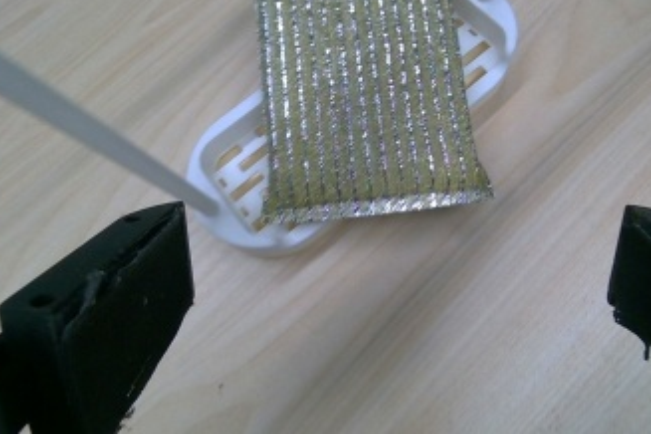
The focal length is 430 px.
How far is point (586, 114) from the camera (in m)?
0.208
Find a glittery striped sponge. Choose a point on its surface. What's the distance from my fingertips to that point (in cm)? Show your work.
Where the fingertips would meet: at (399, 220), depth ≈ 11.2 cm
Glittery striped sponge: at (373, 156), depth ≈ 18.0 cm
Ahead = object depth - fingertip depth = 18.0 - 11.2 = 6.8 cm
Right of the fingertips ≈ -0.4 cm
Down from the fingertips ≈ -2.2 cm
Straight-line distance = sqrt(ahead^2 + right^2 + down^2) = sqrt(6.8^2 + (-0.4)^2 + (-2.2)^2) = 7.2 cm
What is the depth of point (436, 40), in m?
0.190
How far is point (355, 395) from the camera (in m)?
0.180
